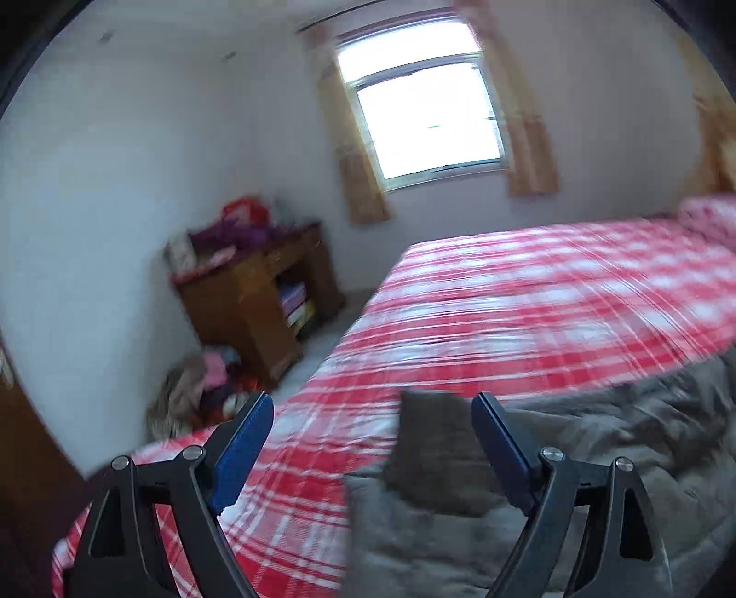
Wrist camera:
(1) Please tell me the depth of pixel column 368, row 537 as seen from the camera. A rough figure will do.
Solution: approx. 19cm
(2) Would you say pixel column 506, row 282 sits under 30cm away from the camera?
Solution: no
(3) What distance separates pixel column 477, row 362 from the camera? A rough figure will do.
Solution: approx. 40cm
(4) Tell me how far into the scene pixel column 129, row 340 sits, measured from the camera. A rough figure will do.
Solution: approx. 118cm
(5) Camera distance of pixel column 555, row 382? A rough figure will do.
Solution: approx. 31cm
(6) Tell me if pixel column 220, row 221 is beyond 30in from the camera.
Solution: yes
